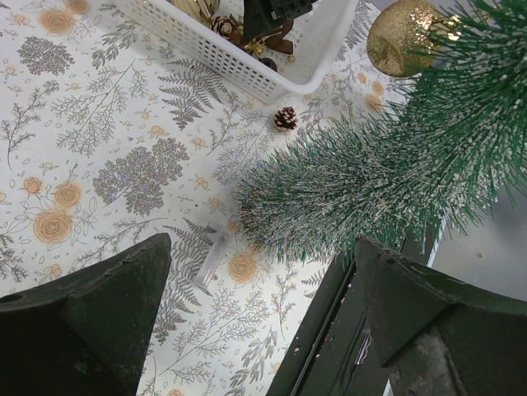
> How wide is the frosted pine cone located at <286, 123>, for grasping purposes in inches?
1.4
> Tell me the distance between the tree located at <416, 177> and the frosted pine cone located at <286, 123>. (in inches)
13.7
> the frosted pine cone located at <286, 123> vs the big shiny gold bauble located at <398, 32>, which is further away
frosted pine cone
